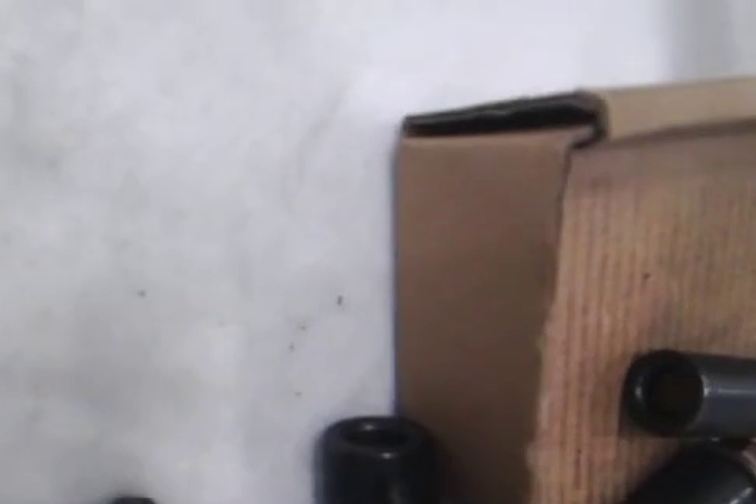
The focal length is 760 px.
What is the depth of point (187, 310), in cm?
11.8
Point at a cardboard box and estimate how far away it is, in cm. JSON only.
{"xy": [582, 229], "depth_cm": 14.8}
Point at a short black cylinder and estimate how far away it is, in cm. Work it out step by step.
Pixel: (703, 395)
Edges: (696, 436), (699, 354)
Size in pixels = √((699 − 696)² + (436 − 354)²) = 82 px
Actual size ≈ 1.6 cm
Distance = focal length × actual size ÷ size in pixels = 760 × 1.6 ÷ 82 = 14.8 cm
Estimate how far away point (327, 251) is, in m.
0.13
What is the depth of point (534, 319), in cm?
10.9
